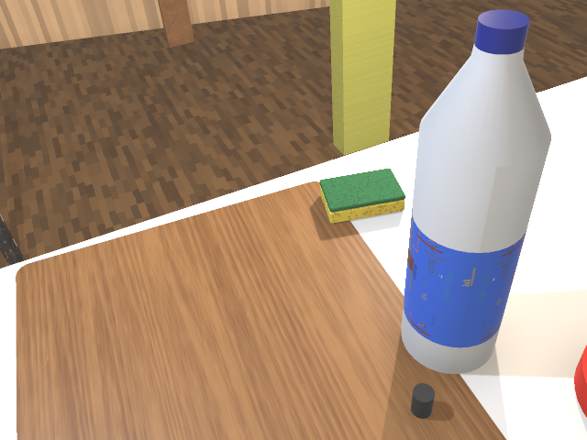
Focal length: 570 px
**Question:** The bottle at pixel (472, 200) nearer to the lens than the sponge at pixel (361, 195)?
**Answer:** Yes.

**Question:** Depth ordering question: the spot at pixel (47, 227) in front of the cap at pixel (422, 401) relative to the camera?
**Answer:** No.

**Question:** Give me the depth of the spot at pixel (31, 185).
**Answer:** 220 centimeters.

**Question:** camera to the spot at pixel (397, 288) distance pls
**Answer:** 60 centimeters.

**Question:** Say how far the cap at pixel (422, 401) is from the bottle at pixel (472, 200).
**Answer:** 18 centimeters.

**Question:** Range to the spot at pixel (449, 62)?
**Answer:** 272 centimeters.

